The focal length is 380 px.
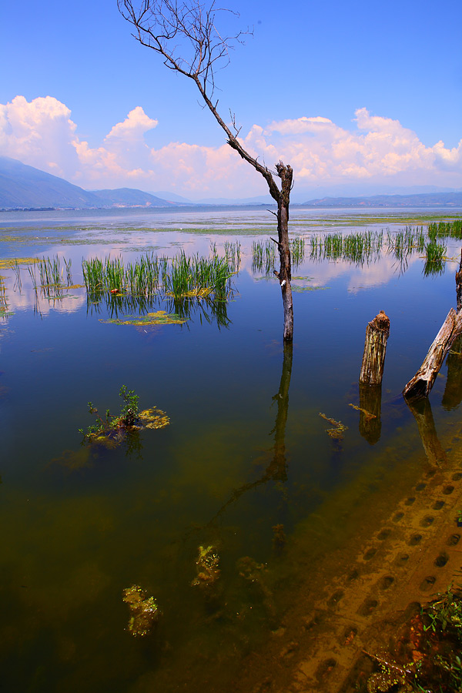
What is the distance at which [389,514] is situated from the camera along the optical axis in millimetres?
3311

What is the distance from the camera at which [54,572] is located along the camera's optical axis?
289 centimetres

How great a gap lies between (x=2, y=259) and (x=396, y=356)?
1750 cm

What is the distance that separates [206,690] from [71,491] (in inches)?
86.6

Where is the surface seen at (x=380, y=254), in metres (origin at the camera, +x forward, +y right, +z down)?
(19.33, 7.67, -4.71)

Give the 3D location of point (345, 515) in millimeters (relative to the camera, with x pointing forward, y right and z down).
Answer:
(3352, 1015, 1500)

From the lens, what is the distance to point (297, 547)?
9.98 ft

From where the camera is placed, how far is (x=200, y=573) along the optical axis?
9.32ft

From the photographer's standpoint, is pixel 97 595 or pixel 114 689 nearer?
pixel 114 689

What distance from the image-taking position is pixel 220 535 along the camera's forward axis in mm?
3182

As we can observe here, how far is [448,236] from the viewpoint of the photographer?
25.3 meters

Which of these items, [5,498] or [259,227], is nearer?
[5,498]

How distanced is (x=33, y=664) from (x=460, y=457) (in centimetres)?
416

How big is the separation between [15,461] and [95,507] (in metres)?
1.34

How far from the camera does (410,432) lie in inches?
183

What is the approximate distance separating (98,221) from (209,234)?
30773mm

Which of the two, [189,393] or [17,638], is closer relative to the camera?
[17,638]

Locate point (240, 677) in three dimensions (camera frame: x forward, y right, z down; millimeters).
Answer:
(2176, 55, 1906)

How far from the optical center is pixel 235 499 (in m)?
3.61

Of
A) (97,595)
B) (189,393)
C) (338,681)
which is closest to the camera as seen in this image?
(338,681)

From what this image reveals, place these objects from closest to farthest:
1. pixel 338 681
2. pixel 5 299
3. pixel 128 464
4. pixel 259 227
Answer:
pixel 338 681 → pixel 128 464 → pixel 5 299 → pixel 259 227

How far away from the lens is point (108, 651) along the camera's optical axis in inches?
92.7

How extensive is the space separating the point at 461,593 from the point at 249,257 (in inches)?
684
